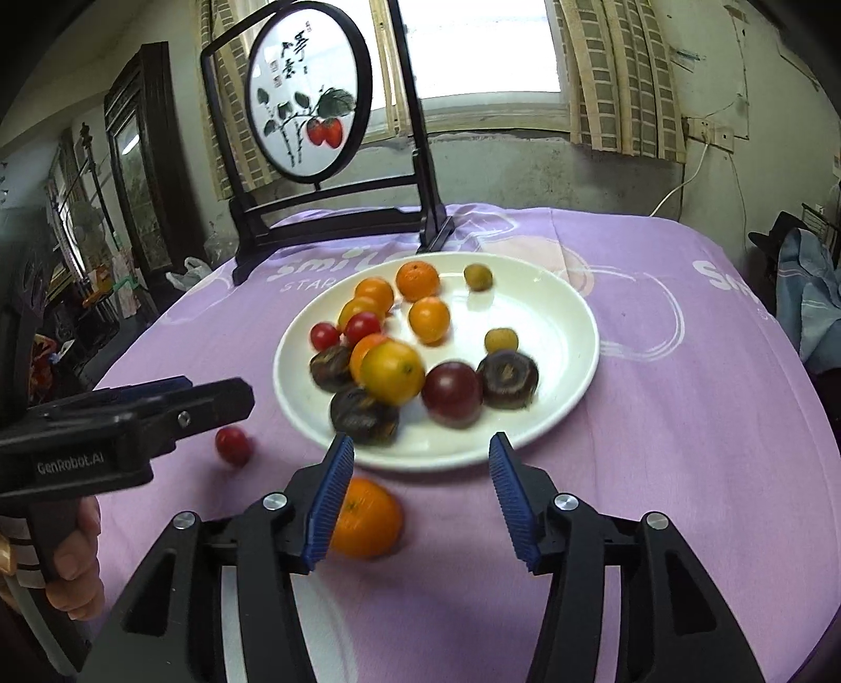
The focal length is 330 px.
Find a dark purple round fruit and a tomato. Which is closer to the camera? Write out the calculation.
Dark purple round fruit: at (451, 394), depth: about 18.6 cm
Tomato: at (363, 323), depth: about 24.6 cm
Compare the depths: 18.6 < 24.6
Answer: dark purple round fruit
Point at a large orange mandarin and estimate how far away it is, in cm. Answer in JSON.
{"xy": [369, 525], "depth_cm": 14.1}
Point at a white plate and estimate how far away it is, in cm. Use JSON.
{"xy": [530, 300], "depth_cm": 28.5}
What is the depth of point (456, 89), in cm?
76.0
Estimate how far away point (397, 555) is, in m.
0.153
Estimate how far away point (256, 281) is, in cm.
45.8
